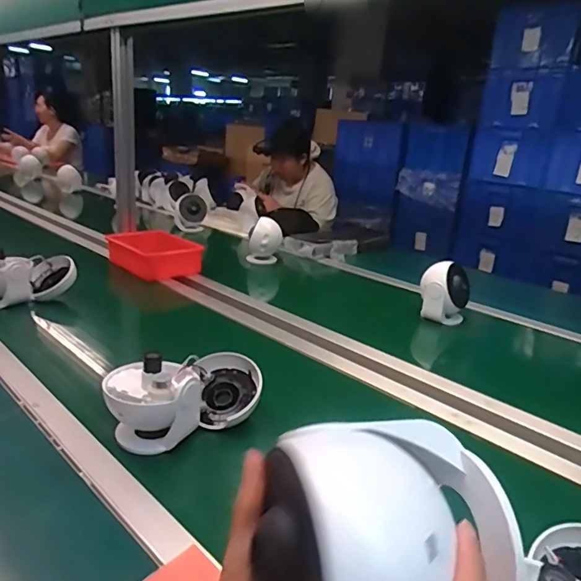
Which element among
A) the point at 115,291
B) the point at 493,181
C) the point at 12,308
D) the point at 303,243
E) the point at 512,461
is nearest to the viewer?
the point at 512,461

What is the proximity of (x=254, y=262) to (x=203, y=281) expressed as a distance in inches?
12.13

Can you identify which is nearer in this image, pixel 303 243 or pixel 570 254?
pixel 303 243

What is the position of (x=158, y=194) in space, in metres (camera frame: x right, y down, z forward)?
(-0.604, -0.442, 2.254)

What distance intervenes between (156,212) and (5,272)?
4.310 feet

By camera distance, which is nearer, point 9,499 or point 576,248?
point 9,499

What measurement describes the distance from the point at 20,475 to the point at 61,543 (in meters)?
0.128

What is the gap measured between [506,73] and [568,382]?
1527mm

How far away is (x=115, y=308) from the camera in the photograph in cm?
126.6

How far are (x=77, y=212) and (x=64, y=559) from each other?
2.431 m

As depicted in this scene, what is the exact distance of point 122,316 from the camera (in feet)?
4.210

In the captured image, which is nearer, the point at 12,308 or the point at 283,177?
the point at 12,308

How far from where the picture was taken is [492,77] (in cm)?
245.0

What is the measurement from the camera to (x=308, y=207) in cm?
219.5

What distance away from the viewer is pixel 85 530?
1.602 ft

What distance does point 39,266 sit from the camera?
108.2 centimetres

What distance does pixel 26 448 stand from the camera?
602 mm

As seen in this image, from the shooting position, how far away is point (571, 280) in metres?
2.380

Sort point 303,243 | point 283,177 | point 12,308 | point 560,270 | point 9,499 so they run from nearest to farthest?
point 9,499 < point 12,308 < point 303,243 < point 283,177 < point 560,270

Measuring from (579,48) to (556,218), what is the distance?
0.815 metres

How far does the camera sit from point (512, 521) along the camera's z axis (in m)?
0.240

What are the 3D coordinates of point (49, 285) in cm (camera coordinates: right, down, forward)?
(-53.3, -1.0, 108.4)

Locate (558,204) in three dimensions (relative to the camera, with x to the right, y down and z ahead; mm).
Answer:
(1304, -421, 2390)
